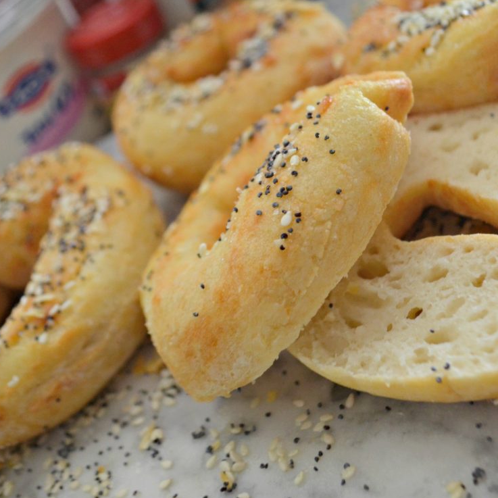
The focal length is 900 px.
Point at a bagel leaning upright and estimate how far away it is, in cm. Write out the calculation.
Pixel: (275, 230)
Opposite edges: (172, 374), (394, 72)
Size in pixels = √((394 − 172)² + (374 − 72)²) = 375 px
Physical size ≈ 9.2 cm
Depth = focal length × physical size / size in pixels = 900 × 9.2 / 375 = 22.1 cm
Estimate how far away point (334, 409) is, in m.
0.230
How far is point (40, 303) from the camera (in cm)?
26.5
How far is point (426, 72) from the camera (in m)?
0.254
